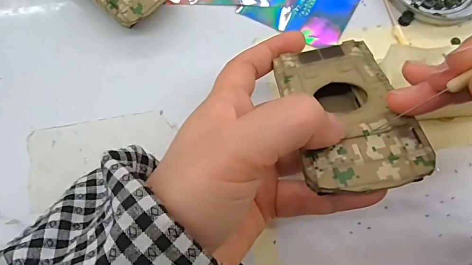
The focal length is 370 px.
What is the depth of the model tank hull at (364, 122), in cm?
17.6
